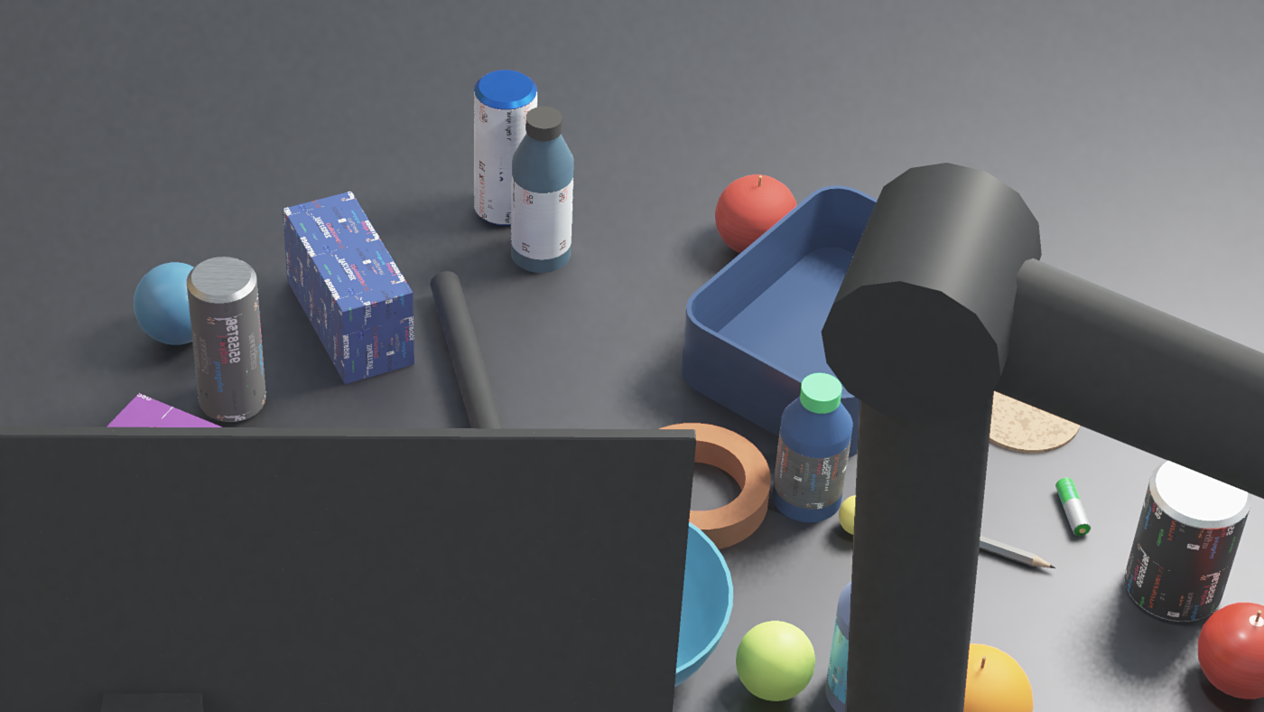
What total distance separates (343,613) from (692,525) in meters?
0.49

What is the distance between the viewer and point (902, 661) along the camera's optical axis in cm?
126.1

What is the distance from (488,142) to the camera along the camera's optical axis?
2.09 meters

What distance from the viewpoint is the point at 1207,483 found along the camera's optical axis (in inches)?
70.89

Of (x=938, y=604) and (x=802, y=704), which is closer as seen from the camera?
(x=938, y=604)

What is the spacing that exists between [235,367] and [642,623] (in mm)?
635

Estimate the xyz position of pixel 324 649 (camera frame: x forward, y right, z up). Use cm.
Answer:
(138.3, -17.2, -16.4)

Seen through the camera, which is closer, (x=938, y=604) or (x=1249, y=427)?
(x=1249, y=427)

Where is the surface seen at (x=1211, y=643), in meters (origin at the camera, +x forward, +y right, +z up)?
(1.771, 0.415, -0.206)

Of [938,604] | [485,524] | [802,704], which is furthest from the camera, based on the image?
[802,704]

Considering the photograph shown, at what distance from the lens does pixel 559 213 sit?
2067mm

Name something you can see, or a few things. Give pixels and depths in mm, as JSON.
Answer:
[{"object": "box", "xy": [348, 286], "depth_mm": 1962}, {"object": "can", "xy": [227, 339], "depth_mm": 1892}]

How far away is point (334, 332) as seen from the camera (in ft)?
6.49

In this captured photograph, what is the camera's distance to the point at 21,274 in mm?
2075

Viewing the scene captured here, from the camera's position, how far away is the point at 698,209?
2177 mm

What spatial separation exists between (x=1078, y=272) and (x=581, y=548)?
3.018ft

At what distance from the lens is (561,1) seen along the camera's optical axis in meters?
2.40

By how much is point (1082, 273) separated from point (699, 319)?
0.36 m
